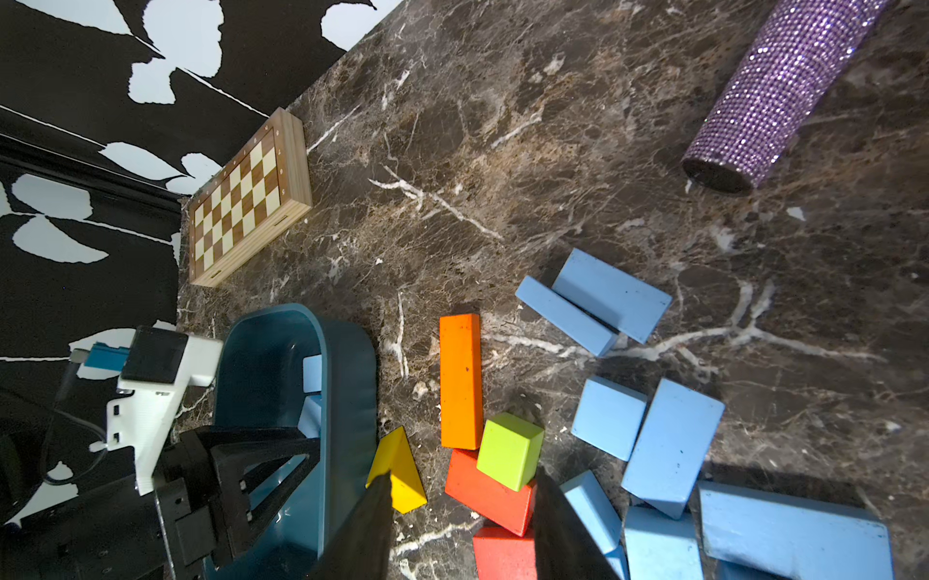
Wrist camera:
[request] If the image is split into two equal columns numbered 0 and 1 from the right, which holds the blue brick at (798, 538), column 1 or column 0?
[reply] Column 0
[request] Would a rule saying the gripper must be to the left of the blue block at (682, 419), in the camera's view, be satisfied?
[reply] Yes
[request] If this photo were flipped vertically, which side would the glitter tube be on, right or left?
[reply] Right
